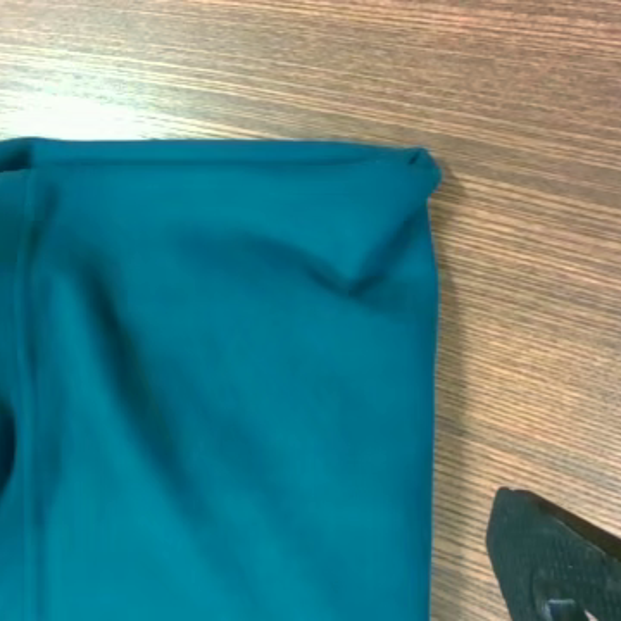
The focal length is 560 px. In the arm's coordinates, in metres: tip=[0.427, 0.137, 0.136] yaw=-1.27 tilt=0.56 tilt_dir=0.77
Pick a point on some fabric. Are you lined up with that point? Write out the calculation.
Fabric: at (97, 330)
Where the gripper would land: (321, 422)
Error right in the image ≈ -0.096 m
Error up in the image ≈ 0.036 m
Image right, in the arm's axes = (cos(yaw), sin(yaw)) = (cos(-1.27), sin(-1.27)) = (0.296, -0.955)
Image up, in the arm's axes = (-sin(yaw), cos(yaw)) = (0.955, 0.296)
Move = error right × image right + error up × image up = -0.096 × (0.296, -0.955) + 0.036 × (0.955, 0.296) = (0.006, 0.102) m
New position = tip + move = (0.427, 0.137) + (0.006, 0.102) = (0.433, 0.239) m
Length of the move = √(0.006² + 0.102²) = 0.102 m
Lined up (within 0.02 m)? 0.102 ≥ 0.02, so no
